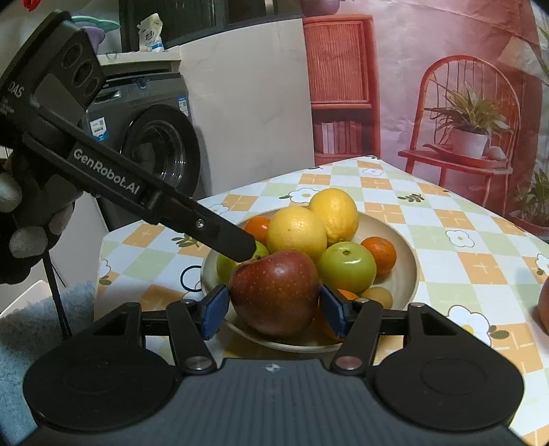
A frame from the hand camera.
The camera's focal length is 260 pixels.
If the gripper always grabs whichever remaining object is closest to the camera, would it grab the green apple @ column 346, row 265 earlier than the dark red apple @ column 273, row 291?
Answer:
no
Suppose you list the objects from nearest to farthest relative to the camera. Is the green apple @ column 346, row 265 listed later than the dark red apple @ column 273, row 291?
Answer:
yes
Hit the cream plate @ column 401, row 281 sideways toward the nearest side edge of the frame. Which way is that, right or left?
Answer:
right
